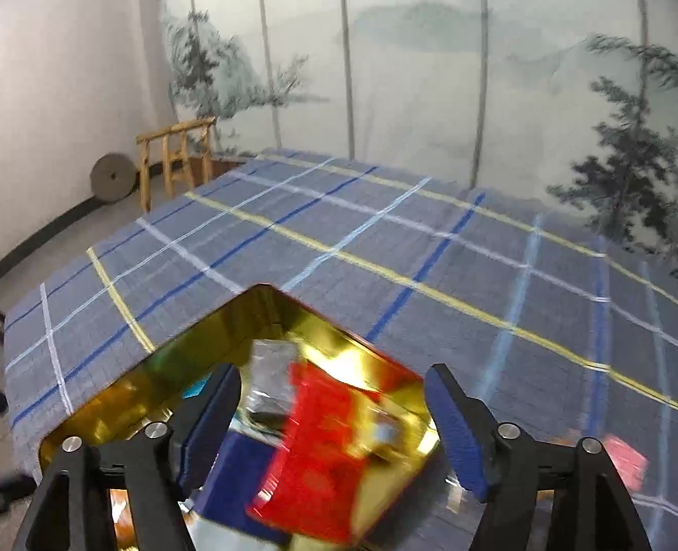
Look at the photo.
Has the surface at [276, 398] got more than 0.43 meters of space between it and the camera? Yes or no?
no
